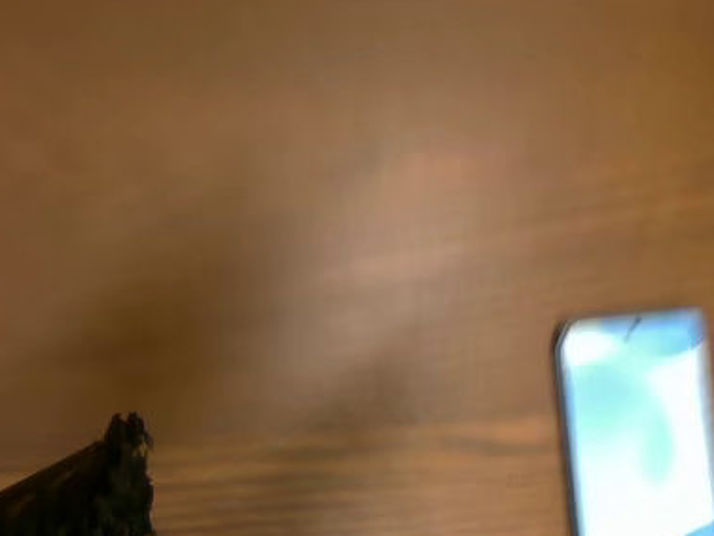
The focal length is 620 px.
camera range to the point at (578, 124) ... 288 mm
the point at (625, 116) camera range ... 291 mm
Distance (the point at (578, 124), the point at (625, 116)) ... 27 mm
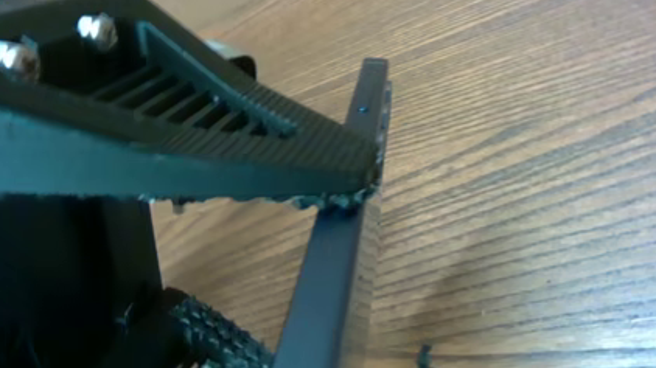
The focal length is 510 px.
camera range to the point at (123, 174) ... 78 mm
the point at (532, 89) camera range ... 296 mm
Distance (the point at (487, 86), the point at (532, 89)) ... 28 mm
